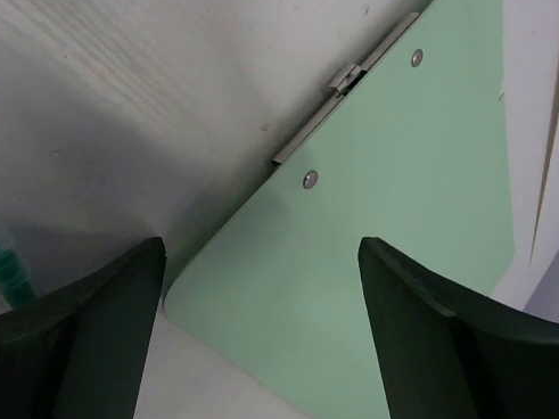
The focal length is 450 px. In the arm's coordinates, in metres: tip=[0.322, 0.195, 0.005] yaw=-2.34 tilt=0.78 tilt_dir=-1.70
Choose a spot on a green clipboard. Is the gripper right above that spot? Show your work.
Green clipboard: at (409, 162)
Going straight down, the gripper lands at: (224, 226)
Offset right in the picture ≈ 0.116 m
Offset up in the picture ≈ -0.003 m
Picture right, in the arm's axes = (cos(yaw), sin(yaw)) = (cos(-2.34), sin(-2.34)) = (-0.696, -0.718)
Picture up, in the arm's axes = (-sin(yaw), cos(yaw)) = (0.718, -0.696)
Move = offset right × picture right + offset up × picture up = 0.116 × (-0.696, -0.718) + (-0.003) × (0.718, -0.696) = (-0.083, -0.081) m
Target = tip + move = (0.322, 0.195) + (-0.083, -0.081) = (0.239, 0.114) m
Distance to move = √((-0.083)² + (-0.081)²) = 0.116 m
Lined up (within 0.02 m)? 0.116 ≥ 0.02, so no
